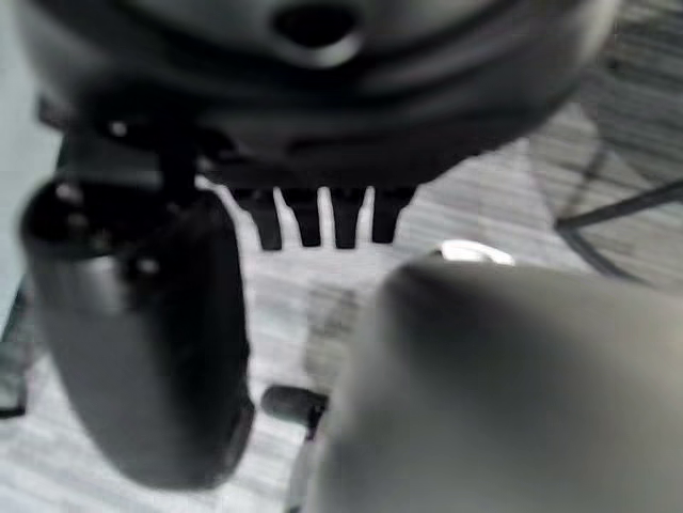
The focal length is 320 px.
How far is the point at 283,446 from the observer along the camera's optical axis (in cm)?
57.4

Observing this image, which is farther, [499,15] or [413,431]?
[413,431]

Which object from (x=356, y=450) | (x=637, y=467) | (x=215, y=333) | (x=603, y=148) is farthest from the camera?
(x=603, y=148)

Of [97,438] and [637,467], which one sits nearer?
[97,438]

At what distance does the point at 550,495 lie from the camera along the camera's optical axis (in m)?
0.093

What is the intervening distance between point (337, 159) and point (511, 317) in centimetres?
11.2

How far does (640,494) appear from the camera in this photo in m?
0.089

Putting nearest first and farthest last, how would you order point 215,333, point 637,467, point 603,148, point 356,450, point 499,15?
1. point 499,15
2. point 215,333
3. point 637,467
4. point 356,450
5. point 603,148

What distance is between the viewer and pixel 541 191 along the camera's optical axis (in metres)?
0.570

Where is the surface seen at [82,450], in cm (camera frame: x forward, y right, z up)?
(60.2, -48.3, -34.1)

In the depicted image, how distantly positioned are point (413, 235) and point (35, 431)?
0.816 m

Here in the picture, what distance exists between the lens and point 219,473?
0.079 m

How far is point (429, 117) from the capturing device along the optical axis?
5.3 cm

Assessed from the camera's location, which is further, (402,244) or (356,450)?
(402,244)

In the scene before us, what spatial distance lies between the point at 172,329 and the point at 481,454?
0.100 m

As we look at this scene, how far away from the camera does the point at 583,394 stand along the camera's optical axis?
0.110 metres

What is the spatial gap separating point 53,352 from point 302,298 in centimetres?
54.4

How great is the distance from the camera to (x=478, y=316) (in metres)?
0.140

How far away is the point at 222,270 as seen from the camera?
6.5 centimetres

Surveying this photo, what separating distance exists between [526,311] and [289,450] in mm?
555

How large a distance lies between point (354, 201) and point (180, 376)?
0.249ft

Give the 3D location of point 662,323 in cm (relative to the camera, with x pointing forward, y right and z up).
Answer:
(13.5, 13.6, -2.3)

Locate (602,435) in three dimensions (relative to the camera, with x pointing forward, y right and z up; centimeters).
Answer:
(10.0, 8.1, -5.2)
